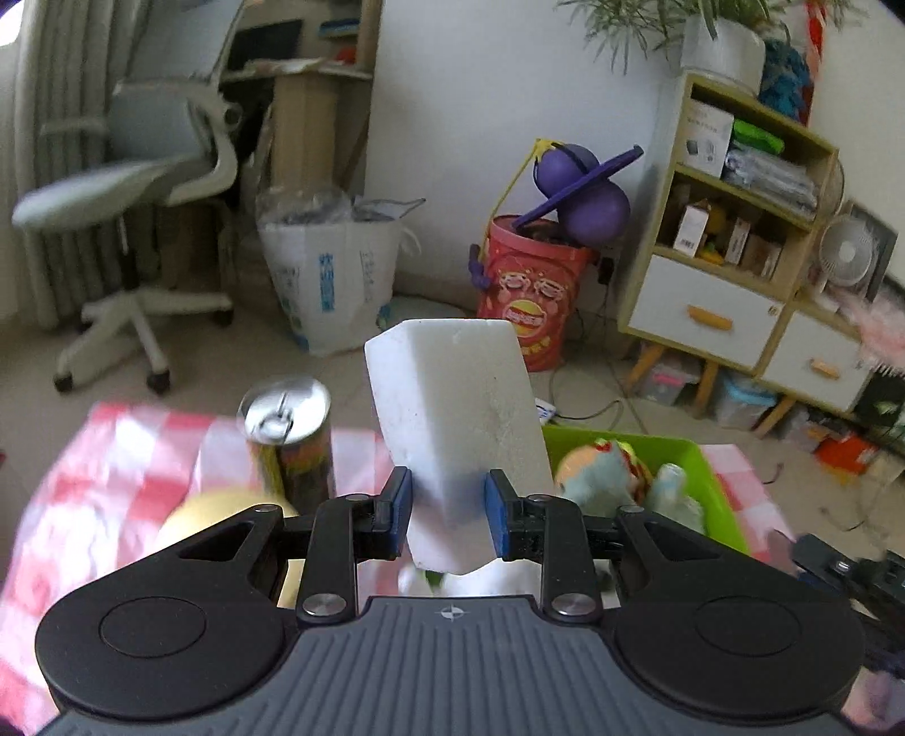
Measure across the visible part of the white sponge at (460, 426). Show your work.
True size: about 9.2 cm
Edge pixels: (435, 320), (492, 559)
Size in the image = sqrt((492 - 435)^2 + (559 - 320)^2) = 246 px
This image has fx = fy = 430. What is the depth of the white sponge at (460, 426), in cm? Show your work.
Depth = focal length * true size / size in the image = 430 * 9.2 / 246 = 16.1 cm
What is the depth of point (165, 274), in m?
1.247
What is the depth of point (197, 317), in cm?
110.0
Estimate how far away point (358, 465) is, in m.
0.361
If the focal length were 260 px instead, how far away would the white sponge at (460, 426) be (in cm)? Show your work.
Depth = focal length * true size / size in the image = 260 * 9.2 / 246 = 9.7 cm
